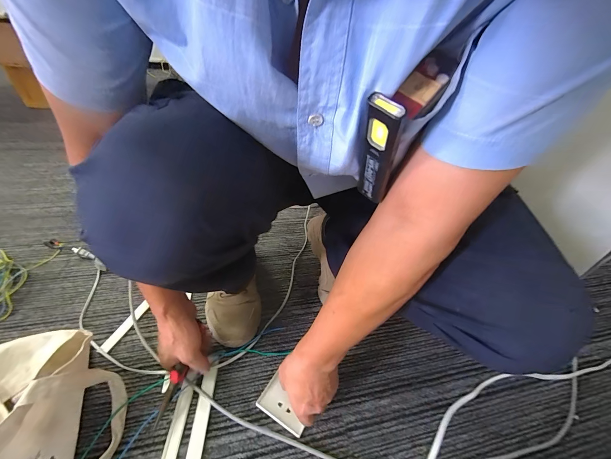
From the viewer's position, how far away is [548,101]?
146 mm

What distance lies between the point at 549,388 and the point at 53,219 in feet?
4.242

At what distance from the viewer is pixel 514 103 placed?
0.150 meters

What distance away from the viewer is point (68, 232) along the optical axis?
0.729m

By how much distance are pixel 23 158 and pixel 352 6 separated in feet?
4.937

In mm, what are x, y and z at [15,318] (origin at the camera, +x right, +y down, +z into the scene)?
(-588, 182, 535)

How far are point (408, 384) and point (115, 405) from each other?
501 mm

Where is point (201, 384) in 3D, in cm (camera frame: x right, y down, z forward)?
(-18.1, 27.0, 46.0)

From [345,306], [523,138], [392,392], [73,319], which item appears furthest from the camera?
[73,319]

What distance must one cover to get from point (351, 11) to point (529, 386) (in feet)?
2.279

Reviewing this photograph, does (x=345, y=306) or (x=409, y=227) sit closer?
(x=409, y=227)

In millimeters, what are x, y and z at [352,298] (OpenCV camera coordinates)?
(48, 71, 272)

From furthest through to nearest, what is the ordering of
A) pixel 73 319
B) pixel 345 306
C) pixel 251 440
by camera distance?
pixel 73 319 > pixel 251 440 > pixel 345 306

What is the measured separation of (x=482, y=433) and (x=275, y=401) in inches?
14.01

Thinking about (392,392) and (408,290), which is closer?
(408,290)

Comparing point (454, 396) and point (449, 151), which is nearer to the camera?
point (449, 151)

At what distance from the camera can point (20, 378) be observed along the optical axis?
351 millimetres

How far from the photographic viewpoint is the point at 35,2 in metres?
0.179

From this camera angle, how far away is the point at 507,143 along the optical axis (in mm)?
162

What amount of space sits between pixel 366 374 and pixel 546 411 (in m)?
0.333

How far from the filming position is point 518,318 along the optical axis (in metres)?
0.227

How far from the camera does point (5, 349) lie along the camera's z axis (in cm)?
36.5

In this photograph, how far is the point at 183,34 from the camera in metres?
0.192
